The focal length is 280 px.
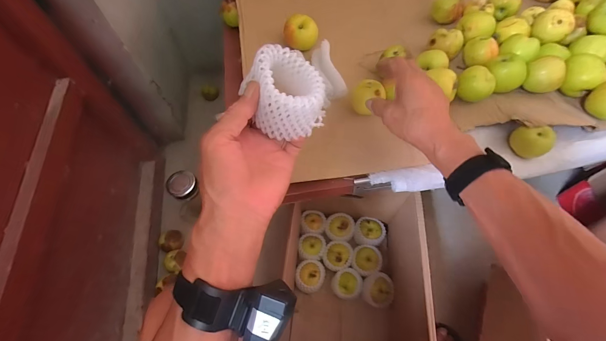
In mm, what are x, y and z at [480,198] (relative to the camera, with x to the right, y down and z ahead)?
(176, 28, 280)

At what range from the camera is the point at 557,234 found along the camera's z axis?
9.00 inches

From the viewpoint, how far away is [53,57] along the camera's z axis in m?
0.56

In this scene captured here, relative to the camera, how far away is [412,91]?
34.9cm

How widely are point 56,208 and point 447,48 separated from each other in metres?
0.77

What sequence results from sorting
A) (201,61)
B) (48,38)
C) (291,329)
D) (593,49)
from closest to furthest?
(593,49), (48,38), (291,329), (201,61)

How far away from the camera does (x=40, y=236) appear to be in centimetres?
45.7

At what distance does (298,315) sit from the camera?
696 millimetres

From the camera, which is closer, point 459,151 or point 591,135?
point 459,151

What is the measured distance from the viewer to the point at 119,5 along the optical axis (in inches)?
26.61

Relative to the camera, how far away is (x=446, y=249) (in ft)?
2.50

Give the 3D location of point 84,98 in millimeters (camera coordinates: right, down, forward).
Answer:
(-471, -154, 610)

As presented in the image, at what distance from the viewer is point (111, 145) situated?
69.6cm

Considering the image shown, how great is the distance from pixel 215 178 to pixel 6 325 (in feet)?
1.35

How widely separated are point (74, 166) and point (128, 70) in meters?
0.29

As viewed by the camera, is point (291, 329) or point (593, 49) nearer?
point (593, 49)

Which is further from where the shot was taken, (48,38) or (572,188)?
(572,188)

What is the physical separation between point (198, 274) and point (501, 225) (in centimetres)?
27.7

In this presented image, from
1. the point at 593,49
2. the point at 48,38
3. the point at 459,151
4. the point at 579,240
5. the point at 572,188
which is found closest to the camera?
the point at 579,240

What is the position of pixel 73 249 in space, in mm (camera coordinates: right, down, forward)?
(-441, 153, 546)

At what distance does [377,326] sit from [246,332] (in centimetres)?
55.6

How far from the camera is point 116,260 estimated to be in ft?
2.23

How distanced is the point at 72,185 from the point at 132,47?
37.1 cm
